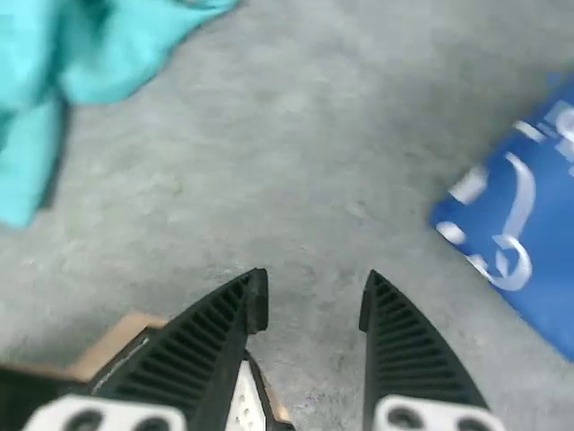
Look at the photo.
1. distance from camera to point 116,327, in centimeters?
25.2 centimeters
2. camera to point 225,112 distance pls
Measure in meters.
0.217 meters
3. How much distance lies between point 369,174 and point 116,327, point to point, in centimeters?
17.9 centimeters
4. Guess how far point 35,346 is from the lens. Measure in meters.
0.254 meters
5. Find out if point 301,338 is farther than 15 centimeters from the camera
yep
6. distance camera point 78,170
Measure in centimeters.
22.2 centimeters
